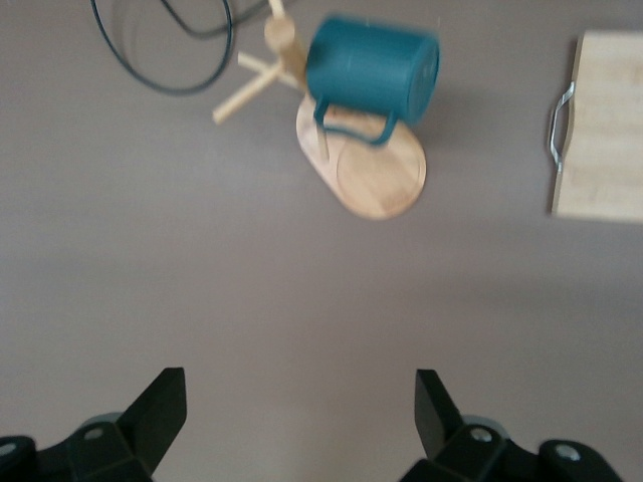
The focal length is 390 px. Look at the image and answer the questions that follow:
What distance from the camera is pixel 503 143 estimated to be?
0.552 m

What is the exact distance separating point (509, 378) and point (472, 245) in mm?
215

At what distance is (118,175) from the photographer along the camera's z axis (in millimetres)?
629

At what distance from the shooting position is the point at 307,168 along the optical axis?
1.939 feet

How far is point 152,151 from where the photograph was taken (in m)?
0.617

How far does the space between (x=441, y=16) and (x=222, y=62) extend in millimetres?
325

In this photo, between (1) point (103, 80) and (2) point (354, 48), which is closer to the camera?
(2) point (354, 48)

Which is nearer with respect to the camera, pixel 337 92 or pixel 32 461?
pixel 32 461

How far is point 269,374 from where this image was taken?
642 mm

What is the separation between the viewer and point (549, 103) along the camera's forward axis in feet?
1.767

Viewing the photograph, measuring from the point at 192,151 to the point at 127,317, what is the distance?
1.000 feet

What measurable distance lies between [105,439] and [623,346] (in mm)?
689

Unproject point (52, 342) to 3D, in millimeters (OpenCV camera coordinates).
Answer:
(-482, 173, 683)

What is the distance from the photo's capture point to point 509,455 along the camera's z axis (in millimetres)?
100

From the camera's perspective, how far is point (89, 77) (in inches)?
24.15

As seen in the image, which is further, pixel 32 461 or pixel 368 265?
pixel 368 265

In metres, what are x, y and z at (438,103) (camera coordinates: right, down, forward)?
(0.163, -0.203, 0.556)

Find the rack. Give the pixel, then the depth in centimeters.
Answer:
(377, 185), 57.3 centimeters

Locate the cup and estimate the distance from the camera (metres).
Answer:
(372, 68), 0.322 metres
